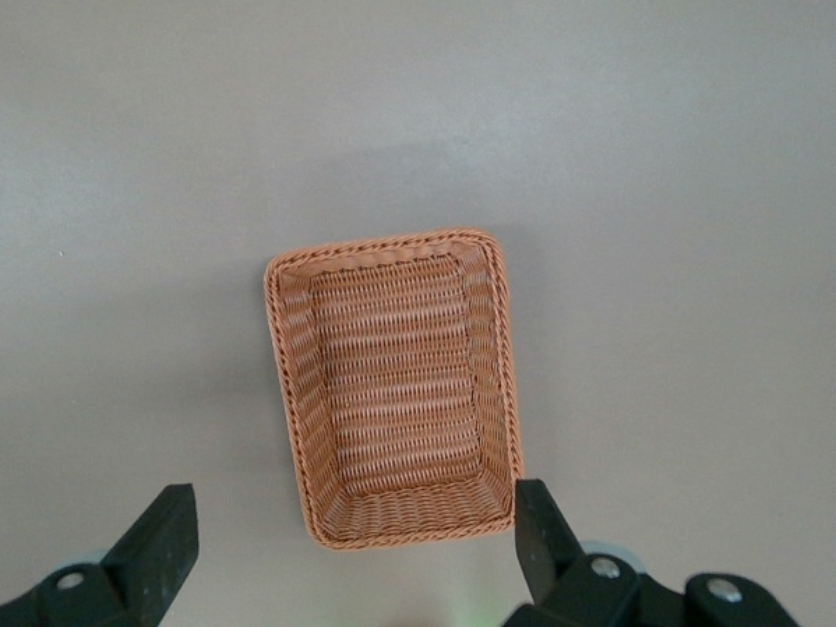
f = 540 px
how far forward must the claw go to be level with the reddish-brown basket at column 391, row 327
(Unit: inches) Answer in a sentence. The along-axis distance from the fingertips to the reddish-brown basket at column 391, row 327 works out to 17.6 in.
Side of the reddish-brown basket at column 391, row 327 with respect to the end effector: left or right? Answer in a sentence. The reddish-brown basket at column 391, row 327 lies to the gripper's right.
